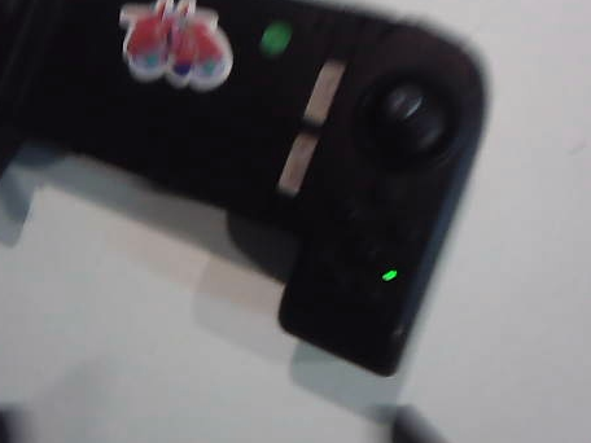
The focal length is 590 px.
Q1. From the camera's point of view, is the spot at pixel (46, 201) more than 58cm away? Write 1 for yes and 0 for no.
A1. 0

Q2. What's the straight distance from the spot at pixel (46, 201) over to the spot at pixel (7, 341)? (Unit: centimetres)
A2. 6.5cm

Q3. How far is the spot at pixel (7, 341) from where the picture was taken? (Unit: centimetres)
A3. 25.6cm

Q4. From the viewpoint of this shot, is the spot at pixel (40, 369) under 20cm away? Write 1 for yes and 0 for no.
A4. 0

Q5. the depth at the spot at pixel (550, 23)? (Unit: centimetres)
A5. 19.5cm

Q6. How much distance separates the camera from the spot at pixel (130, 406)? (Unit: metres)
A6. 0.238m

